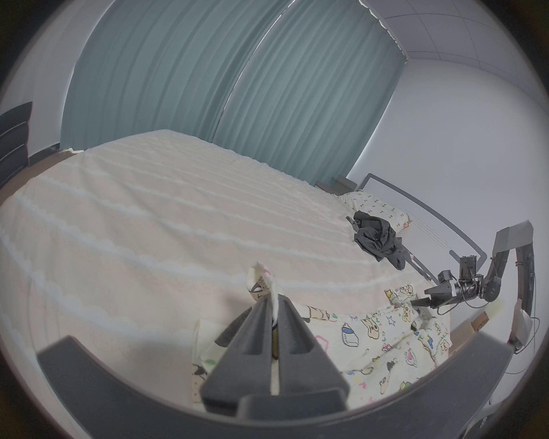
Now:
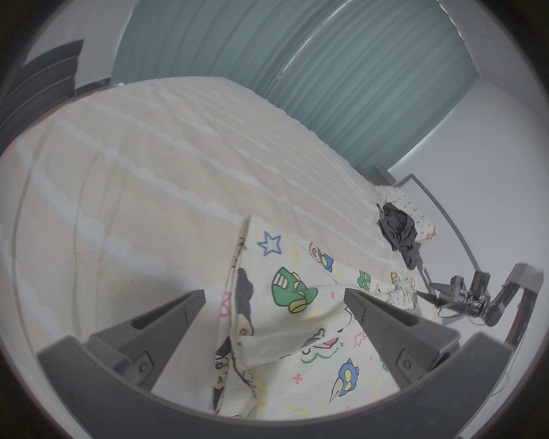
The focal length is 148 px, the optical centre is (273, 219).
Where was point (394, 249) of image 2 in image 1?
[379, 259]
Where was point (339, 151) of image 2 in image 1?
[296, 174]
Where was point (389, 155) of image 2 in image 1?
[343, 162]
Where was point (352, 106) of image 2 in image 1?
[297, 128]
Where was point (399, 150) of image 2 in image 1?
[351, 155]
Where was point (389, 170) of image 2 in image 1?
[347, 176]
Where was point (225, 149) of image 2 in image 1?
[157, 233]
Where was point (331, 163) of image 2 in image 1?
[290, 192]
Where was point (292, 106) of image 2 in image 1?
[240, 142]
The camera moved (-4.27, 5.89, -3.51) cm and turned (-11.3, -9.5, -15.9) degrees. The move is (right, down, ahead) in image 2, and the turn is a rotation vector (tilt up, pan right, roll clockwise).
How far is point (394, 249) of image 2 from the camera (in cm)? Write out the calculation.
Same point in image 1: (379, 259)
Lens distortion: too large to triangulate
Depth by eye ≈ 47.2 cm
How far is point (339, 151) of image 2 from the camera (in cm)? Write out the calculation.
Same point in image 1: (296, 174)
Lens distortion: too large to triangulate
Depth by eye ≈ 144.3 cm
